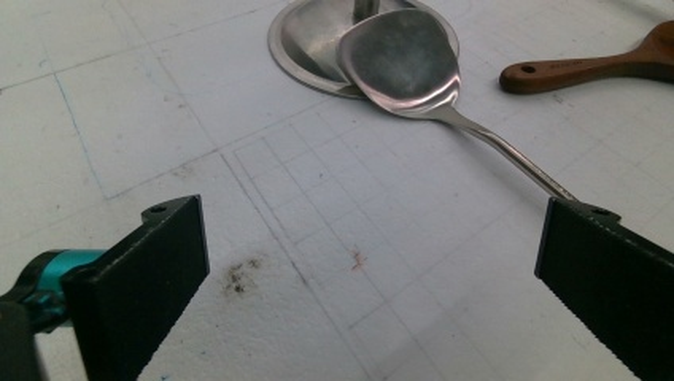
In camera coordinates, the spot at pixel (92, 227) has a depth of seventeen centimetres.
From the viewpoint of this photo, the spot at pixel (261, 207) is eighteen centimetres away.
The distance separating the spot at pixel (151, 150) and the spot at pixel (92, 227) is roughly five centimetres.
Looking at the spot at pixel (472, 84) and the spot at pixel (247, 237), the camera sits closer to the spot at pixel (247, 237).
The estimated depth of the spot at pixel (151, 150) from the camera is twenty centimetres.
